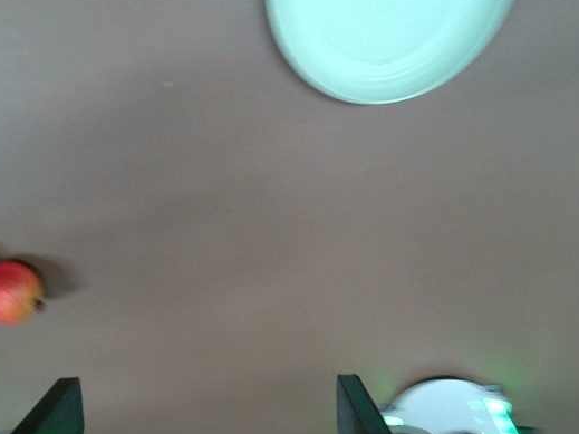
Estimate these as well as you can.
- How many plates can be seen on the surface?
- There is one plate.
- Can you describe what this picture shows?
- A plain grey-brown surface seen from above, with a pale mint plate at the top, a round red fruit at the left edge, dark gripper fingers at the bottom and a shiny white rounded object at the lower right.
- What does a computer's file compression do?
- It makes files take up less storage space.
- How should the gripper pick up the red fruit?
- Gently, around its sides.
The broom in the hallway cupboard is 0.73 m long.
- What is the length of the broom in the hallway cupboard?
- 0.73 m
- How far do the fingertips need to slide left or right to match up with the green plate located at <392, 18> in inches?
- 6.5in right
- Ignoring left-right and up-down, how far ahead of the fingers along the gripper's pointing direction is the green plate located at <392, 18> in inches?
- 11.3in
